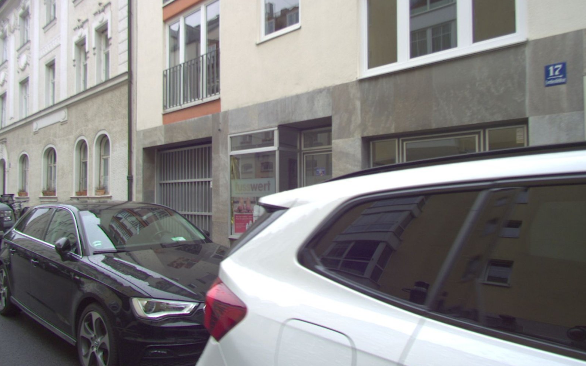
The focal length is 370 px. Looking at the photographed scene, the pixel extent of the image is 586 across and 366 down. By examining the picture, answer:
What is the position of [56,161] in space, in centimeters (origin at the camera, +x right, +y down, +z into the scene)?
(-1015, -91, 1520)

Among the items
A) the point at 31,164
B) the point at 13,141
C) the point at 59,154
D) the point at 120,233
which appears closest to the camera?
the point at 120,233

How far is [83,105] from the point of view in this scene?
1236 cm

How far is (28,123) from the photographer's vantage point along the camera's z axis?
52.2 feet

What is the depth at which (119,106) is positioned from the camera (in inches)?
424

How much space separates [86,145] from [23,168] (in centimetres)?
768

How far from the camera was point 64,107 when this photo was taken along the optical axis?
13.4 m

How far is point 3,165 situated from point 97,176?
38.9ft

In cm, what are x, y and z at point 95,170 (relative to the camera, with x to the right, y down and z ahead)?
(-655, -39, 1181)

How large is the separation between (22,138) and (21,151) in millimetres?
606

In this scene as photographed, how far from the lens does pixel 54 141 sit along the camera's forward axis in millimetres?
13904

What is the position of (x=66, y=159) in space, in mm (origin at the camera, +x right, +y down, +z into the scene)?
(-8401, -845, 13182)

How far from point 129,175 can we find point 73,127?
15.0ft

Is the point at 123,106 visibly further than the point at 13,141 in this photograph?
No

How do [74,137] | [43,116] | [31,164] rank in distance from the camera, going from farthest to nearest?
[31,164] > [43,116] > [74,137]

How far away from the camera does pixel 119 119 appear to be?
35.4ft

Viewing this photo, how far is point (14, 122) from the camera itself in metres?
17.4

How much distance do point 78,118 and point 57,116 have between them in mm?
2033

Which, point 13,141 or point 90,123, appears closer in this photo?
point 90,123

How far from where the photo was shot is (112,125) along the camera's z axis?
36.0ft

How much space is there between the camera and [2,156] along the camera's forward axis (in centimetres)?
1849

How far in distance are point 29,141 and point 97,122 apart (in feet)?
22.7

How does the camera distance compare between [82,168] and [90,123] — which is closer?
[90,123]
